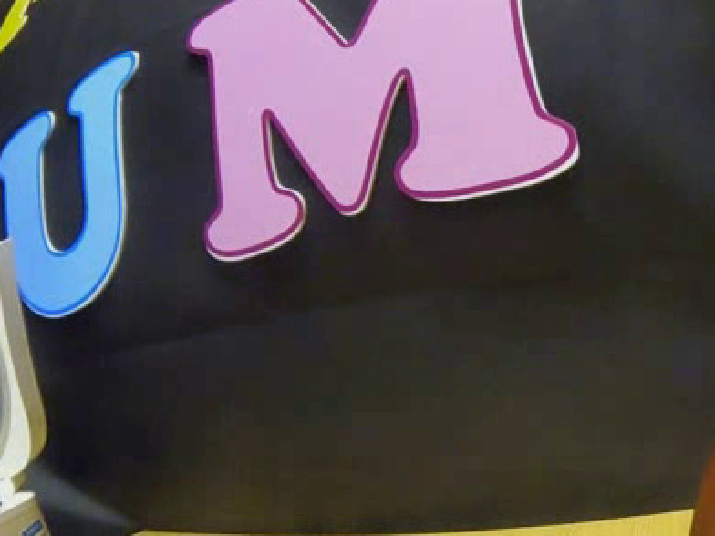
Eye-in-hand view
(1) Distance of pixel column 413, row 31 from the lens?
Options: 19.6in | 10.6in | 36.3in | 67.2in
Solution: 19.6in
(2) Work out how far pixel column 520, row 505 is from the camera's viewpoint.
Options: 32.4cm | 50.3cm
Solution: 50.3cm
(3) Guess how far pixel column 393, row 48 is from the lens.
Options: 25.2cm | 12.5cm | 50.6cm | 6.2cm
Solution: 50.6cm
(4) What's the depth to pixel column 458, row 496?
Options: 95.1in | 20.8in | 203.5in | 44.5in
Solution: 20.8in
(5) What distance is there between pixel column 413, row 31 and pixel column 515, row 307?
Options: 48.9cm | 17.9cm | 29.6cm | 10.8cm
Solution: 29.6cm
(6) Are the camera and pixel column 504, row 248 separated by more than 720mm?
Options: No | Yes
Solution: No
